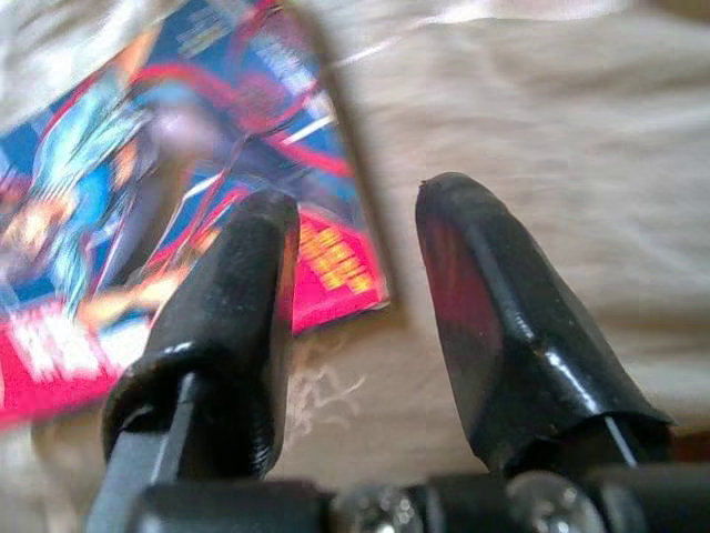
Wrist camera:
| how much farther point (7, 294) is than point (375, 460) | 0.04 meters |
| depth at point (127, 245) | 0.20 meters |
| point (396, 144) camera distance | 0.17 meters |
